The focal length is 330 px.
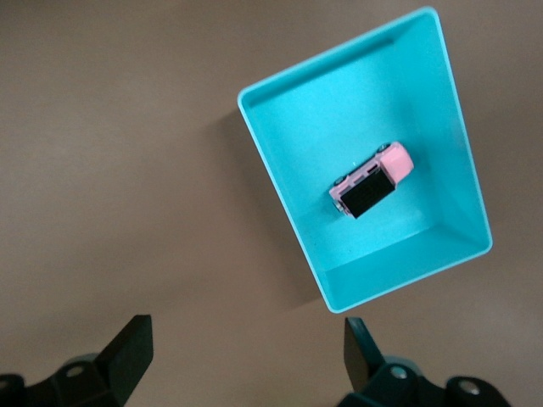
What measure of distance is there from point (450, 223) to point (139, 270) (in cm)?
49.3

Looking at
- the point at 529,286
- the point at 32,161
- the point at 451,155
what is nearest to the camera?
the point at 451,155

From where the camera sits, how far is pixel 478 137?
1.613ft

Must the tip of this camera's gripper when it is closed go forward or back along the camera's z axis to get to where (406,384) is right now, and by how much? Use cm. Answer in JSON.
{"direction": "back", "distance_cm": 6.5}

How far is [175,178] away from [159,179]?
24 millimetres

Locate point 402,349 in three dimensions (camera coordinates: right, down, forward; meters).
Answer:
(0.235, 0.264, 0.593)

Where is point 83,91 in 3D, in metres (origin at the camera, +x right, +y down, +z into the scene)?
(-0.258, -0.153, 0.442)

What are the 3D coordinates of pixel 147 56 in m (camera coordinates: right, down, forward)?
(-0.169, -0.198, 0.435)

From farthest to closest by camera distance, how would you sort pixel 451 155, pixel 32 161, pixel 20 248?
pixel 20 248 > pixel 32 161 > pixel 451 155

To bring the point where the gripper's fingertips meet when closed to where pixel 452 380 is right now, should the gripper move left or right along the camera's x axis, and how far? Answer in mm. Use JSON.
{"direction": "right", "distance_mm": 66}

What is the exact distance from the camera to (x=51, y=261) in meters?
0.51

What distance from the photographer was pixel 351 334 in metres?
0.13

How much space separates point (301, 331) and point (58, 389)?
1.677 feet

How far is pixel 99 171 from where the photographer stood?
1.552 feet

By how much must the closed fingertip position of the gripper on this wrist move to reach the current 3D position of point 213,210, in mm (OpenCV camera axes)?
(-80, -51, 336)

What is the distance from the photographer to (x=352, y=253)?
538mm

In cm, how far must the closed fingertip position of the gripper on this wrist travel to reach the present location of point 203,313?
41.6

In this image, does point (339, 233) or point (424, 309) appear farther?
point (424, 309)

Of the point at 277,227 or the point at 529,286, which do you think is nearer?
the point at 277,227

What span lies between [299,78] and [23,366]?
0.65 m

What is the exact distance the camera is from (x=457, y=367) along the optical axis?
0.61 m

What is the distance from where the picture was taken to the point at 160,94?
1.475 feet

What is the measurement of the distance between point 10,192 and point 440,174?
24.75 inches

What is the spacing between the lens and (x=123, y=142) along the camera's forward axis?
18.26 inches

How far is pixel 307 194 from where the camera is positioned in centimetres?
50.3

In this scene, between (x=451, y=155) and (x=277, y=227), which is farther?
(x=277, y=227)

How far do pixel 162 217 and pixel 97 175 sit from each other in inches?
4.32
